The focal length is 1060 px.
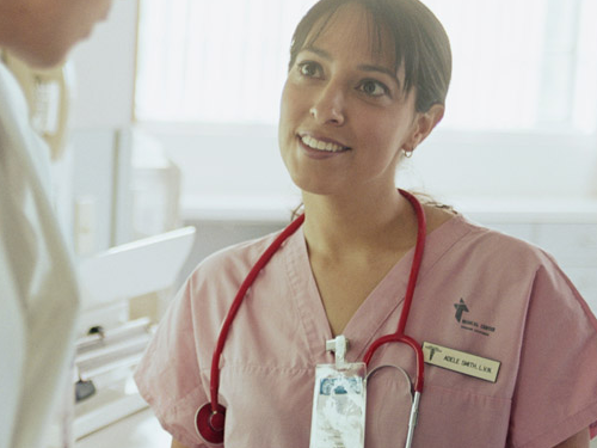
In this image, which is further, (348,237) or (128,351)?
(128,351)

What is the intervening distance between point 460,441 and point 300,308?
0.88 feet

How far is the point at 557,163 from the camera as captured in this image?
15.1 ft

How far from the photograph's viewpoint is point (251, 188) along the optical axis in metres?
4.24

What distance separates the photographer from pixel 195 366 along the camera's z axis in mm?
1444

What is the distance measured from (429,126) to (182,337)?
450 mm

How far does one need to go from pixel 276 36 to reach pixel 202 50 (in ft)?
0.99

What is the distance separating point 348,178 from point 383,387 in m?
0.27

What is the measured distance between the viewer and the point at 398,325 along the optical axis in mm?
1340

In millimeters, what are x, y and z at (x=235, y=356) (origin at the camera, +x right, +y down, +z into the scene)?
(-82, 174, 1388)

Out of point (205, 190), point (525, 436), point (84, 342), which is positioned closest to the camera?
point (525, 436)

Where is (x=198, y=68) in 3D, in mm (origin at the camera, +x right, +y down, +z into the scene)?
(-384, -597, 4083)

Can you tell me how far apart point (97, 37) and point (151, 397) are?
1036mm

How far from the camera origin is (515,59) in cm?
455

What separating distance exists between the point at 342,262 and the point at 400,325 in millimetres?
150

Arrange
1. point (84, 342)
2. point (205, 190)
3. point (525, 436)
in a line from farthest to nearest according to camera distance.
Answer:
point (205, 190) → point (84, 342) → point (525, 436)

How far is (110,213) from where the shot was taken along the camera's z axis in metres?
2.40

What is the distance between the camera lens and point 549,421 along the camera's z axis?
1.30 metres

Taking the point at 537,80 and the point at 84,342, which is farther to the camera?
the point at 537,80

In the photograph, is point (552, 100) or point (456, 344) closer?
point (456, 344)

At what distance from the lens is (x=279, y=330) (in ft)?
4.59

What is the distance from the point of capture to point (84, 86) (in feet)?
7.32

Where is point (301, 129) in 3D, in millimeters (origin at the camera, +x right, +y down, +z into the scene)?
(4, -121, 1369)
